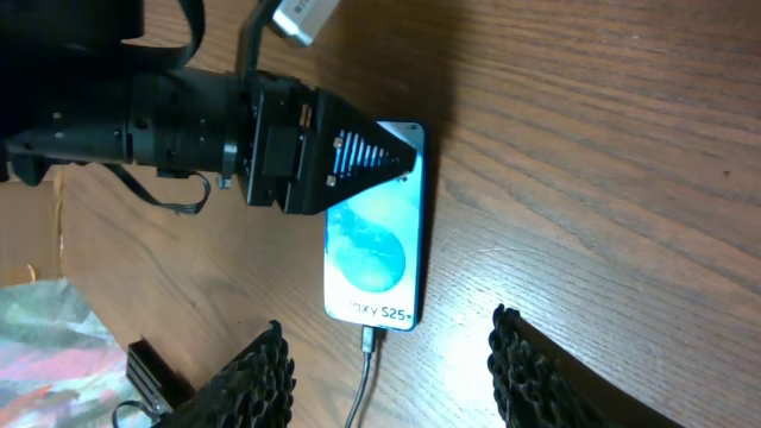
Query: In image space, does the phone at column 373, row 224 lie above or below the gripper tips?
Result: Above
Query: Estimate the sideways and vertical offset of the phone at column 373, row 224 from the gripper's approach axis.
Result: Left 0.3 cm; down 5.7 cm
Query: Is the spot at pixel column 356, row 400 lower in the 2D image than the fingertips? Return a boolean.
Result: True
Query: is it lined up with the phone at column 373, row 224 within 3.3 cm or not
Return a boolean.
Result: False
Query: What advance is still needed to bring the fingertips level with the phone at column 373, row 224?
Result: 18.7 cm
